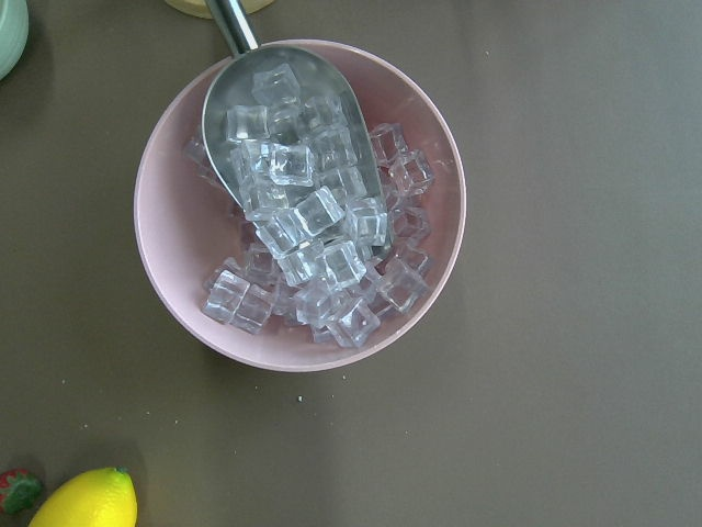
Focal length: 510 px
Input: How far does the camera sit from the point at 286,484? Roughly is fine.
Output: Close to 15 in.
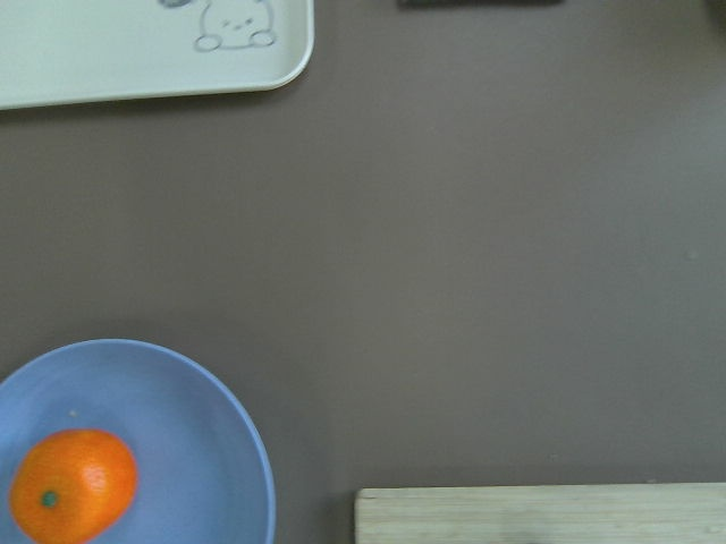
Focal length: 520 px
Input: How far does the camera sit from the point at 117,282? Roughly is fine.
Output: Close to 15 in.
